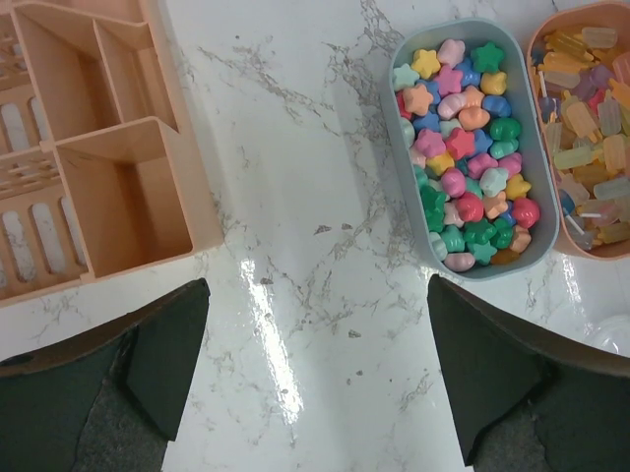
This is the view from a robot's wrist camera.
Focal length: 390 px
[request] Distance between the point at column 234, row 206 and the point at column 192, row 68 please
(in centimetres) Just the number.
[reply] 11.6
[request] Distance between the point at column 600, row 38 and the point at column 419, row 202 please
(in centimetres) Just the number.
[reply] 20.1
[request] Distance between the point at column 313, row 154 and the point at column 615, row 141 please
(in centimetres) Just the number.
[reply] 24.3
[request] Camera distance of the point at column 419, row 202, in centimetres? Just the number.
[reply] 27.9
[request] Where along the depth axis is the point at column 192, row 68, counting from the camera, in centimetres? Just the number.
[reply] 30.8
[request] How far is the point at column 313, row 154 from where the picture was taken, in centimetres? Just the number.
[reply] 31.6
